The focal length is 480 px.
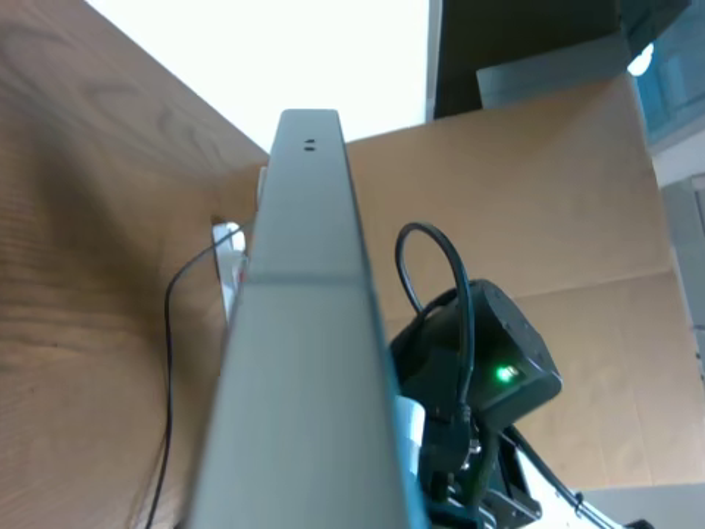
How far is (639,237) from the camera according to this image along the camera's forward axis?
992 mm

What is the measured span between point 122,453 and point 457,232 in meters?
0.808

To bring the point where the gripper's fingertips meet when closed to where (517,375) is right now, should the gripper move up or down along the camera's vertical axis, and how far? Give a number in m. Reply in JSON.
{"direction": "down", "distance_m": 0.023}

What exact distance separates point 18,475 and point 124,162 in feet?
1.030

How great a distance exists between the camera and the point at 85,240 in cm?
40.4

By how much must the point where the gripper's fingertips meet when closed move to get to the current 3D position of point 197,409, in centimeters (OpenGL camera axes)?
(-17.5, -13.6, -45.3)

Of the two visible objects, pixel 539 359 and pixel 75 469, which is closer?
pixel 539 359

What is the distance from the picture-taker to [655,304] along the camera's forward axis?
984 mm

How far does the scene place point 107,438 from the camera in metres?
0.387

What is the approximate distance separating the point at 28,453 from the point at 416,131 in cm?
94.7

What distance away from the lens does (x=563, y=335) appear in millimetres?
1008

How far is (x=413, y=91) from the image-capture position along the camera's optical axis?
90.5cm

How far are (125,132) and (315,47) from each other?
303 mm

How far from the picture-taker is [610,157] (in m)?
1.006

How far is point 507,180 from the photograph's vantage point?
103.6 cm

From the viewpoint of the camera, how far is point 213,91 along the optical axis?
28.60 inches

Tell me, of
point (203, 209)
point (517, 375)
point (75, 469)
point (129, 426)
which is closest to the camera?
point (517, 375)

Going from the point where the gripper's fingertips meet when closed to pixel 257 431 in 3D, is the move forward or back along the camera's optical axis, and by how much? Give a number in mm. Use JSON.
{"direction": "back", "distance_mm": 43}

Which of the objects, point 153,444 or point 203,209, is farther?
point 203,209

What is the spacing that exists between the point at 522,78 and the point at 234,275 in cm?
77.4

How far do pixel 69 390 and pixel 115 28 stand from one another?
40.1 cm

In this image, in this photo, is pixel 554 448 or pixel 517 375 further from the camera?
pixel 554 448

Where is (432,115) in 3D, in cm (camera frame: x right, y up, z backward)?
(17.1, 32.4, -105.2)

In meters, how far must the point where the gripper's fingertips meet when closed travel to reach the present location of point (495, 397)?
0.184

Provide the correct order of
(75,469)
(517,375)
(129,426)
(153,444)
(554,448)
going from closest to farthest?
(517,375), (75,469), (129,426), (153,444), (554,448)

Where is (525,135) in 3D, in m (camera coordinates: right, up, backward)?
(0.362, 0.272, -1.035)

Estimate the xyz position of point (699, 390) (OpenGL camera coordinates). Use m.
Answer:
(0.671, -0.244, -0.966)
